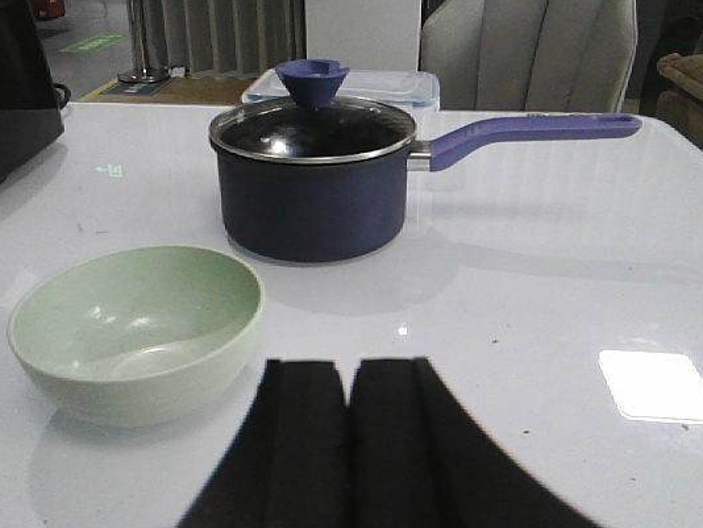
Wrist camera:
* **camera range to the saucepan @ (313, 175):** 48 cm
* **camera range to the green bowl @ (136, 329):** 45 cm
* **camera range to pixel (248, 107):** 58 cm
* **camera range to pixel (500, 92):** 159 cm
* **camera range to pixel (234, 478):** 8 cm
